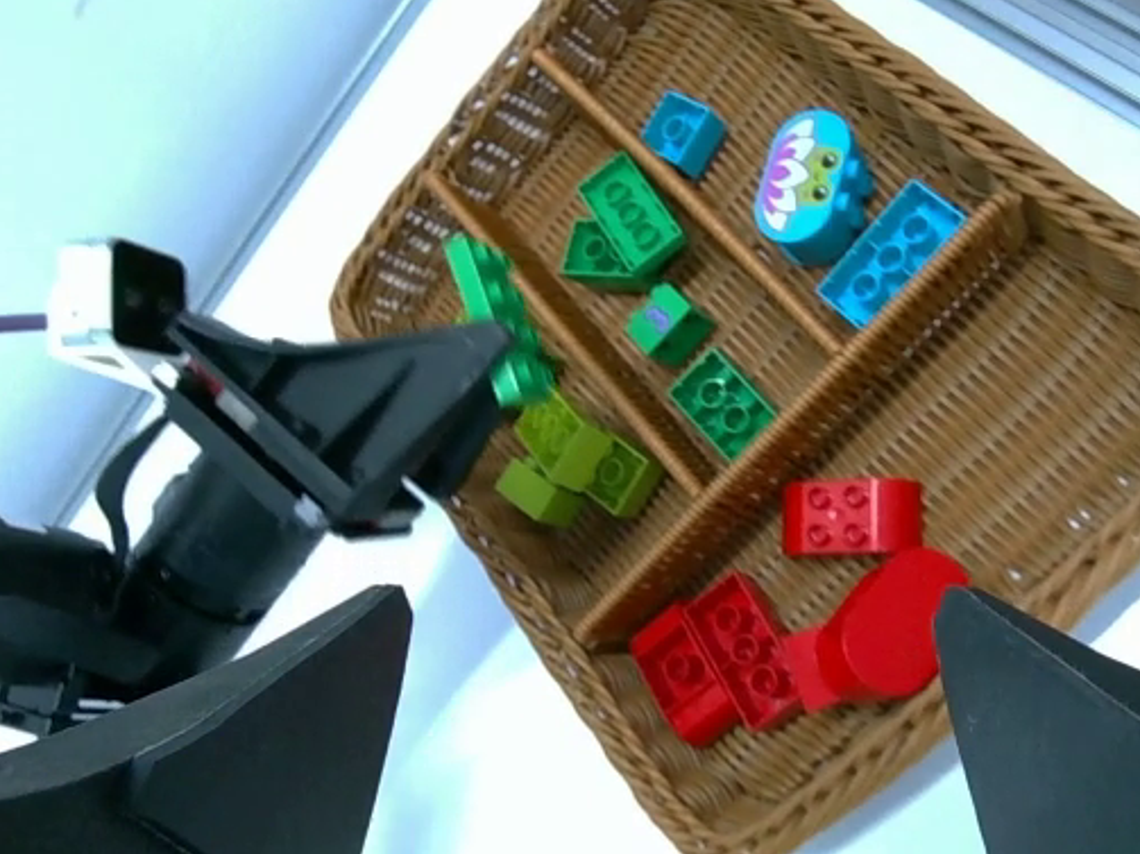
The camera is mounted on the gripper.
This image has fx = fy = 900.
I need to know whether the printed block at pixel (805, 173) is narrow enough for fingers that open to 10 cm. Is it? Yes or no? Answer: Yes.
Holding the camera still, in which sideways direction must the printed block at pixel (805, 173) be moved to be centred in the image? Answer: Left.
